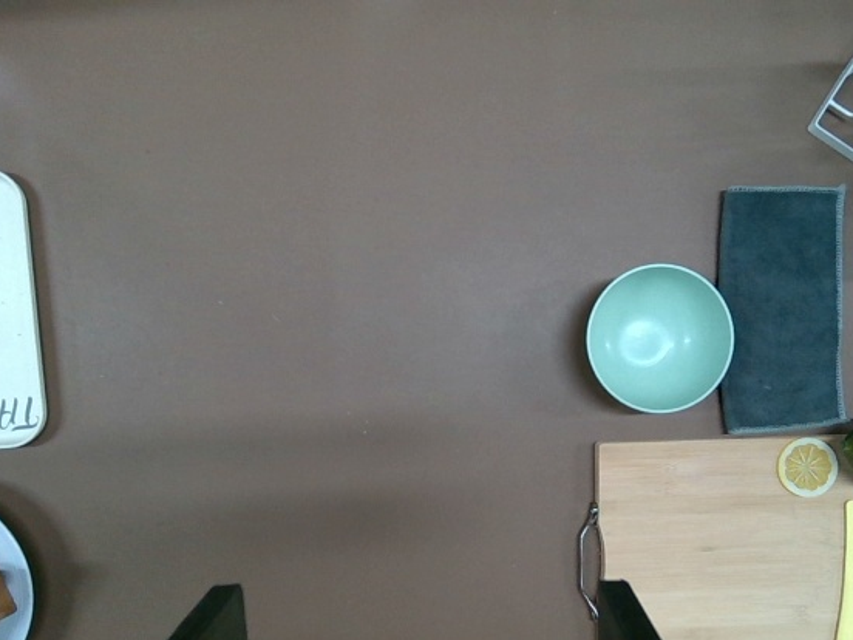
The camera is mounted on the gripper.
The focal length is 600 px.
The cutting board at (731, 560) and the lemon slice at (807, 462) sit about 120 mm from each other.
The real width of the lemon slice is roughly 60 mm.
